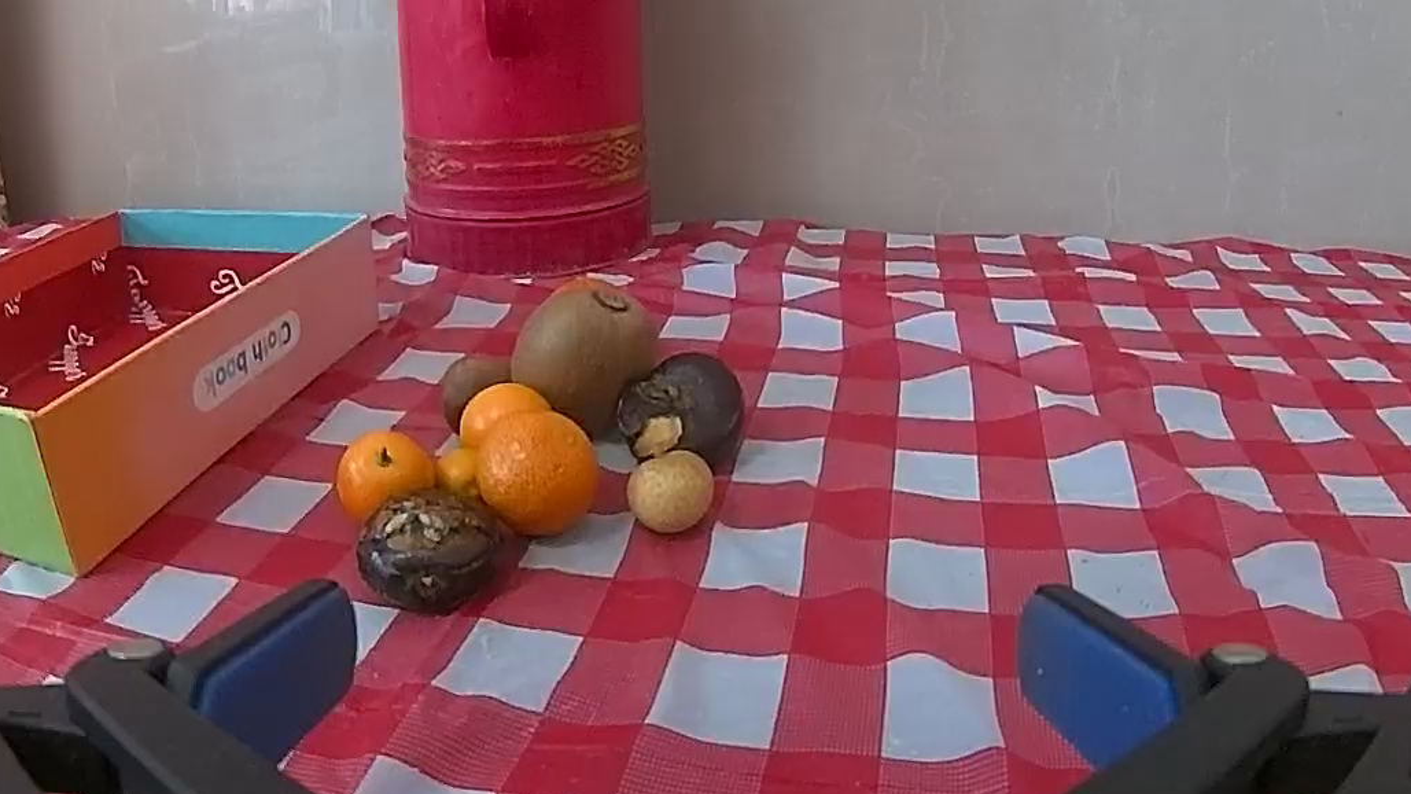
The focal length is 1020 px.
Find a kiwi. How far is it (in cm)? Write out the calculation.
Location: (584, 353)
Opposite edges: (534, 310), (634, 381)
Size in the image = sqrt((634 - 534)**2 + (381 - 310)**2) = 123 px
Real size ~ 4.3 cm
Depth = focal length * real size / size in the image = 1020 * 4.3 / 123 = 35.7 cm
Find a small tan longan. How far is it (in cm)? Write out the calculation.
Location: (670, 491)
Opposite edges: (626, 491), (715, 491)
Size in the image = 715 - 626 = 89 px
Real size ~ 2.7 cm
Depth = focal length * real size / size in the image = 1020 * 2.7 / 89 = 30.9 cm
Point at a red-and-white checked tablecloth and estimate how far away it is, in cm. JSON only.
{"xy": [1198, 463], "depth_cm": 34.1}
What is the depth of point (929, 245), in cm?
60.6
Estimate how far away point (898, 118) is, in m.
0.640
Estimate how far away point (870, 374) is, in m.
0.426
